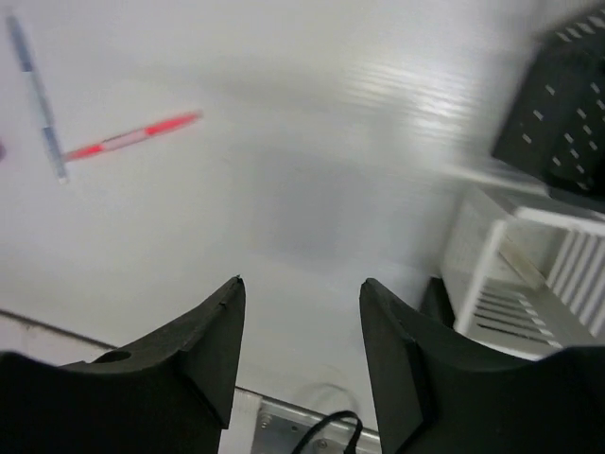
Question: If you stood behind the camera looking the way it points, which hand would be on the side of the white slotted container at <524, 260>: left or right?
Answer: right

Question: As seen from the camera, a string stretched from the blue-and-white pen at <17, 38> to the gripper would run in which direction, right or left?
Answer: right

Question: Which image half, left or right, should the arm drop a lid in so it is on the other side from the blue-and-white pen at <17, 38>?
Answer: right

